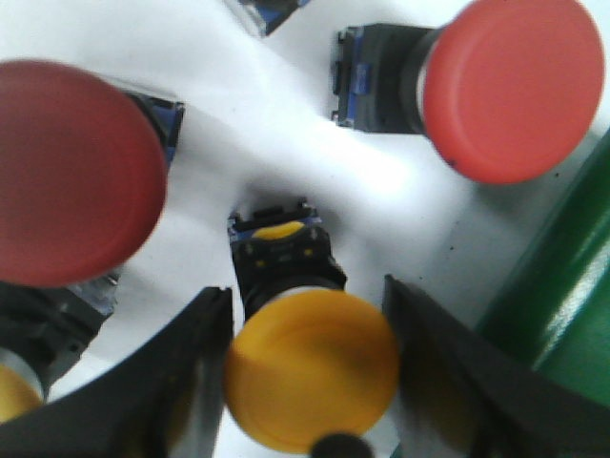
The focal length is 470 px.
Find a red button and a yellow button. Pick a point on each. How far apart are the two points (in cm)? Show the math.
Red button: at (83, 169), depth ≈ 7.6 cm
Yellow button: at (312, 364), depth ≈ 9.6 cm
Difference across the image ≈ 5.4 cm
Depth difference = 9.6 − 7.6 = 2.0 cm
Straight-line distance = √(difference across the image² + depth difference²) = √(5.4² + 2.0²) = 5.8 cm
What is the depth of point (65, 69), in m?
0.074
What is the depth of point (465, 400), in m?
0.075
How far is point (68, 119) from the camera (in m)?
0.074
